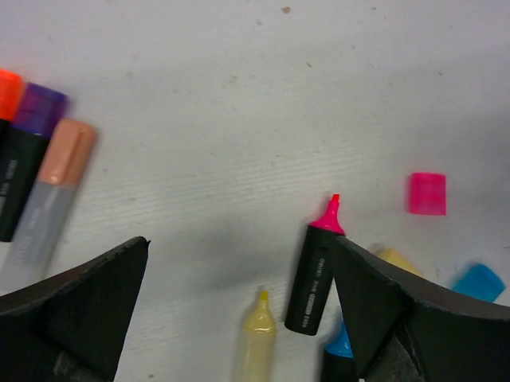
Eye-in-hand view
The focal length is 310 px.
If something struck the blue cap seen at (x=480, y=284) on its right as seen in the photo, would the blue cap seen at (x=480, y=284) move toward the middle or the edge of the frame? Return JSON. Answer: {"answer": "the middle"}
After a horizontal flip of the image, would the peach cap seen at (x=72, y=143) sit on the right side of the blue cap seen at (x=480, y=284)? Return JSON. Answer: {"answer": "yes"}
